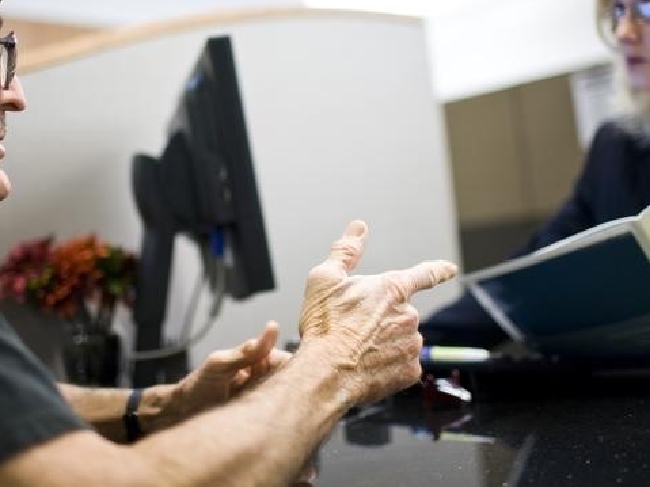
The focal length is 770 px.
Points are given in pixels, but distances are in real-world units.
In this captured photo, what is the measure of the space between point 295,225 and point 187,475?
1.11 meters

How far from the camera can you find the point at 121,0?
12.4ft

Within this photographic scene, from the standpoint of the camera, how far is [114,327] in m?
1.48

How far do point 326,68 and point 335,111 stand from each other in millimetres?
101

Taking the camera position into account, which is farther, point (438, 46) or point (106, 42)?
point (438, 46)

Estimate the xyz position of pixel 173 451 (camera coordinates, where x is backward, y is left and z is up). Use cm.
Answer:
(-51, 10, -13)

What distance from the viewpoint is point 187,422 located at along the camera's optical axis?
0.55m

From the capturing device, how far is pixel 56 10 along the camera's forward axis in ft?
11.7

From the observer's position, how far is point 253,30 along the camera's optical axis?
166 cm

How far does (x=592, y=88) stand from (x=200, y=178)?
6.98 feet

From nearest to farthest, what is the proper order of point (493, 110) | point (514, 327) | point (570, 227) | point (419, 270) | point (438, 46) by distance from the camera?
point (419, 270)
point (514, 327)
point (570, 227)
point (493, 110)
point (438, 46)

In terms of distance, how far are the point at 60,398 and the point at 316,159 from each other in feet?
3.95

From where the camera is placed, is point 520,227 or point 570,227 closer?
point 570,227

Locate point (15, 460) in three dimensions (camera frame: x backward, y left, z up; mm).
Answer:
(-451, 181, -127)

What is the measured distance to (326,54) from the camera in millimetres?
1707

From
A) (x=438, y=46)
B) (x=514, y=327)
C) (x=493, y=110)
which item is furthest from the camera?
(x=438, y=46)

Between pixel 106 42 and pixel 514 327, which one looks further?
pixel 106 42

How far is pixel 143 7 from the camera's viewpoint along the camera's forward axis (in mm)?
3852

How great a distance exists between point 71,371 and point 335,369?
87 cm

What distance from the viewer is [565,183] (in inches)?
122

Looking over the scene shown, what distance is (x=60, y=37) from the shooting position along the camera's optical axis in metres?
3.38

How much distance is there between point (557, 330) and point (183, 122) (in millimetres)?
694

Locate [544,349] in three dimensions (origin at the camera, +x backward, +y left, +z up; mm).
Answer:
(-1134, -314, -151)
